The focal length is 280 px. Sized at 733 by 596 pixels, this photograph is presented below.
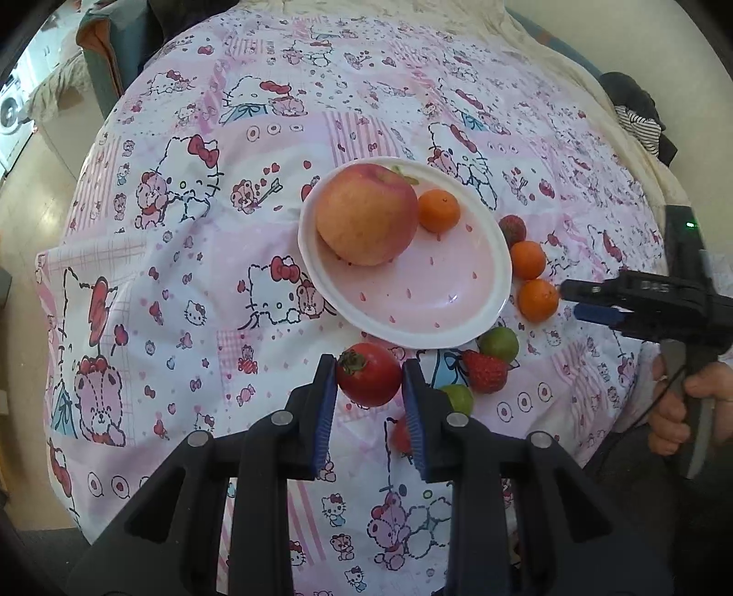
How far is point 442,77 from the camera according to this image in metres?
0.389

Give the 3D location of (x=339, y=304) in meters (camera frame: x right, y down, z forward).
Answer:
(-0.021, 0.007, 0.199)

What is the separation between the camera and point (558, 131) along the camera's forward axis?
43.9 cm

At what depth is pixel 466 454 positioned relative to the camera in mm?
61

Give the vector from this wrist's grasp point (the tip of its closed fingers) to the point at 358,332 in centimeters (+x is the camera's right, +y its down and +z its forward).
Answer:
(-0.8, -0.6, 8.2)

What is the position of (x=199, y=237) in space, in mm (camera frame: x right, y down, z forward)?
(-137, -46, 197)

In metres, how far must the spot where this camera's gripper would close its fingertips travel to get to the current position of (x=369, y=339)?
0.082

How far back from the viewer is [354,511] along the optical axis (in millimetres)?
143

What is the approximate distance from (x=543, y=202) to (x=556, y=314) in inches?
6.40

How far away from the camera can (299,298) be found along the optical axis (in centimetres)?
21.0

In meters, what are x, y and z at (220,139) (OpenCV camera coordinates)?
(-0.156, -0.162, 0.235)

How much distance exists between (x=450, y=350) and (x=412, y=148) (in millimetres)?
238

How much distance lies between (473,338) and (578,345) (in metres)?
0.157

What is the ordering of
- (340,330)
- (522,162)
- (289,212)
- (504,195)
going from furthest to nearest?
(522,162)
(504,195)
(289,212)
(340,330)

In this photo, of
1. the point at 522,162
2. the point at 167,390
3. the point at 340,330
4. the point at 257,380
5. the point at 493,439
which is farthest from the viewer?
the point at 522,162

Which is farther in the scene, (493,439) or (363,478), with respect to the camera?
(363,478)

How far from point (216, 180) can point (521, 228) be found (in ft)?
1.040

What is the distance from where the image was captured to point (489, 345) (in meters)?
0.213

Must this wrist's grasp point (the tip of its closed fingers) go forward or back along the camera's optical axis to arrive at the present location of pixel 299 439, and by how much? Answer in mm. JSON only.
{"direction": "back", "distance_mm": 59}

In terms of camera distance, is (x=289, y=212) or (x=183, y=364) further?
(x=289, y=212)

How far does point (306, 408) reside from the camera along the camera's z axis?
8.4 centimetres

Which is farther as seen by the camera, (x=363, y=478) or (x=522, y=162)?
(x=522, y=162)

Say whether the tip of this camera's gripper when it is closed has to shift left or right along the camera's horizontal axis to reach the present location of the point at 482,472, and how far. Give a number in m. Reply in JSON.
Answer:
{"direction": "right", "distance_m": 0.028}

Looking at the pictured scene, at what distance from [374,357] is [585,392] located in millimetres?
265

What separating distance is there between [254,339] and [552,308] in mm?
270

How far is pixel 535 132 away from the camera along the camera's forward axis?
381 millimetres

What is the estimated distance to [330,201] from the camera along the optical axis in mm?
193
